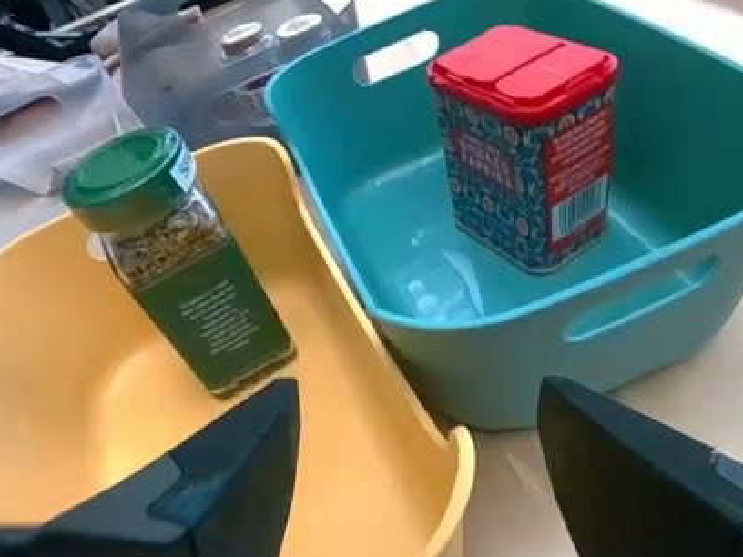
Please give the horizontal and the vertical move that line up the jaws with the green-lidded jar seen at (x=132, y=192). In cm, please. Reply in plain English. Move the gripper 8.5 cm to the left and 2.3 cm up.
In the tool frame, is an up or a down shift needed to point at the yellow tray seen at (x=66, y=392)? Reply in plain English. To aim directly at the yellow tray seen at (x=66, y=392), the end effector must shift, in its own frame, down.
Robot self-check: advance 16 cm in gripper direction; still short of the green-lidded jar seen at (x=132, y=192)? no
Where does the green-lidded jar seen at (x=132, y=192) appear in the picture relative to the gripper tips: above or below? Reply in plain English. The green-lidded jar seen at (x=132, y=192) appears above the gripper tips in the picture.
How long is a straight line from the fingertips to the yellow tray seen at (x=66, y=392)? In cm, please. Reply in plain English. About 21.7 cm.
